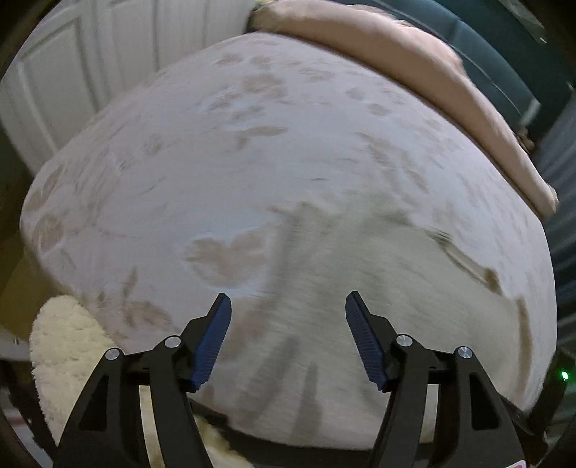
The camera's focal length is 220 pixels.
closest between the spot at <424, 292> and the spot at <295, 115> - the spot at <424, 292>
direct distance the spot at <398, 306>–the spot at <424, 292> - 43 millimetres
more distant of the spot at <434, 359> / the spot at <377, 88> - the spot at <377, 88>
